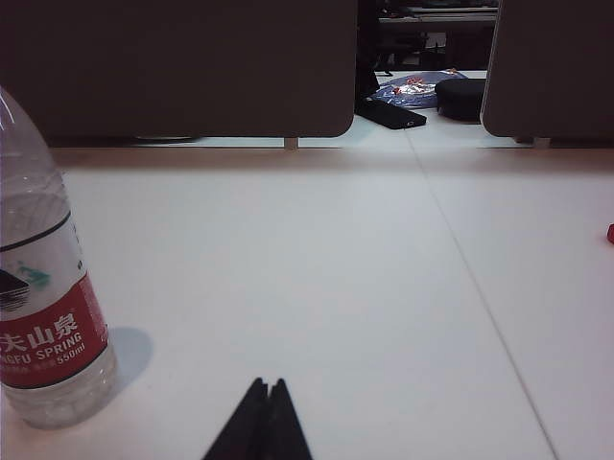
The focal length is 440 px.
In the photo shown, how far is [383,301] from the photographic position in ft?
1.205

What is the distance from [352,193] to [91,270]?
0.312m

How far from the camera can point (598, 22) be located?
0.583m

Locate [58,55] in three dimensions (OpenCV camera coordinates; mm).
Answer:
(-381, -260, 655)

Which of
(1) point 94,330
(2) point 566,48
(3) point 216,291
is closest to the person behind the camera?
(1) point 94,330

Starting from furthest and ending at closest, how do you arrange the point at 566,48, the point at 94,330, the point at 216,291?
the point at 566,48 > the point at 216,291 > the point at 94,330

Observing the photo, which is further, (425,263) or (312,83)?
(312,83)

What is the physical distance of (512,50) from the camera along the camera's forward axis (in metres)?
0.617

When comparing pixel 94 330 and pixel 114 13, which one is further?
pixel 114 13

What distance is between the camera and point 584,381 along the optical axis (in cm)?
29.0

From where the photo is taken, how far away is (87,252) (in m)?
0.444

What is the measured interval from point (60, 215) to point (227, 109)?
1.612 feet

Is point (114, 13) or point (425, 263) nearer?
point (425, 263)

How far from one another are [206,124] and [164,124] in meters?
0.069

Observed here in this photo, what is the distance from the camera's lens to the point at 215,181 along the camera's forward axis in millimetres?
603

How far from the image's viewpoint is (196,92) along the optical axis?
672 mm

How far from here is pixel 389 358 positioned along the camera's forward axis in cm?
31.0

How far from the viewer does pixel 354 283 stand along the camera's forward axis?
15.35 inches

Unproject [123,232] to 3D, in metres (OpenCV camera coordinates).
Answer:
(-0.207, 0.004, 0.480)

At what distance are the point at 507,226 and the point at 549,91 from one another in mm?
290

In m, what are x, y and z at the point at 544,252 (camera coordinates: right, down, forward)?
(0.227, 0.023, 0.430)

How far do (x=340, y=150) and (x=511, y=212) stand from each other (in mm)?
295

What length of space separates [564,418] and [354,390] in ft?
0.419
